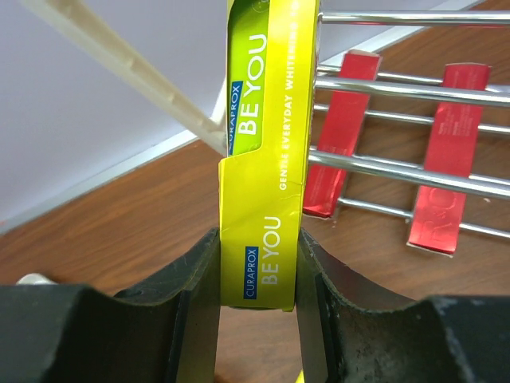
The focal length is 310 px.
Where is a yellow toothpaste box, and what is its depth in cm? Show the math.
Position in the image: (272, 52)
Opposite edges: (228, 150), (307, 155)
Size in pixels = √((307 - 228)² + (155 - 150)²) = 79 px
Physical size ≈ 3.2 cm
Depth = focal length · physical size / size in pixels = 310 · 3.2 / 79 = 12.6 cm
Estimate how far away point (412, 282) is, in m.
0.355
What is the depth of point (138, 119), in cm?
46.3
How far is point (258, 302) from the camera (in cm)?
13.2
